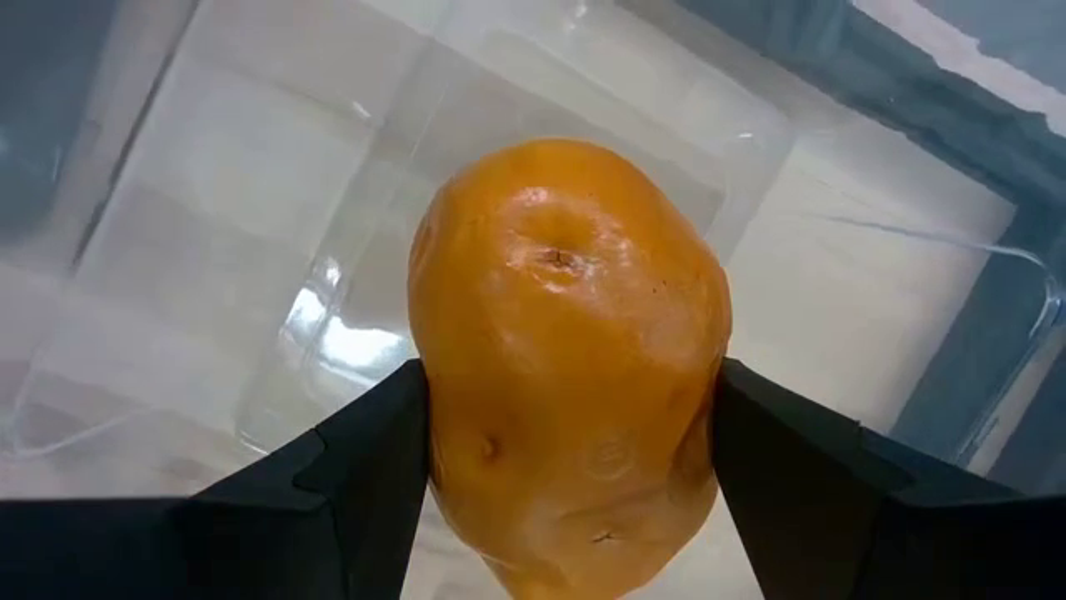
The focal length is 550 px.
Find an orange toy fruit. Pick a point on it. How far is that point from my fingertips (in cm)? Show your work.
Where the fingertips would meet: at (583, 389), depth ≈ 10.9 cm
Orange toy fruit: at (567, 367), depth ≈ 8.6 cm
Forward = object depth - fingertip depth = 8.6 - 10.9 = -2.3 cm
Right of the fingertips ≈ -0.5 cm
Down from the fingertips ≈ -0.7 cm
Straight-line distance = √(forward² + right² + down²) = √((-2.3)² + (-0.5)² + (-0.7)²) = 2.5 cm
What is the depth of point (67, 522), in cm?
3.5
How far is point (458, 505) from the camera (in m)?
0.097
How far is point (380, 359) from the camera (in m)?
0.204
